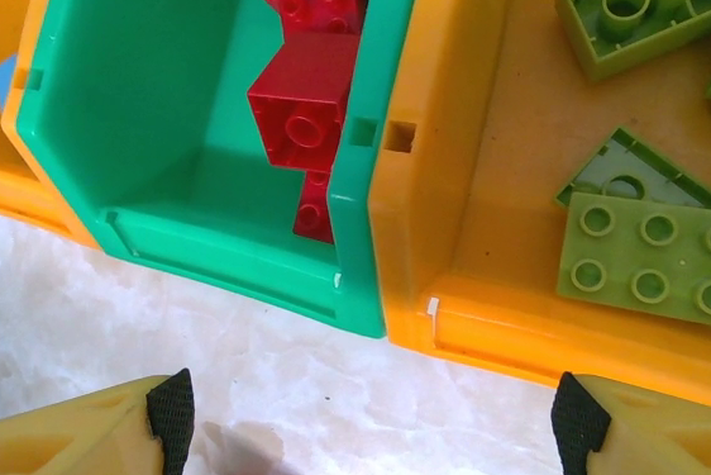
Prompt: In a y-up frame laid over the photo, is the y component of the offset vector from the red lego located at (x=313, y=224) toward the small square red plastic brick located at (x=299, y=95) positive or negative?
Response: positive

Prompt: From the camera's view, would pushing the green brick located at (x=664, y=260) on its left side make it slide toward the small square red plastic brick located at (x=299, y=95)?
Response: no

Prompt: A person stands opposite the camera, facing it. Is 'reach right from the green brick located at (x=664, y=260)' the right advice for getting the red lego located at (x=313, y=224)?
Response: yes

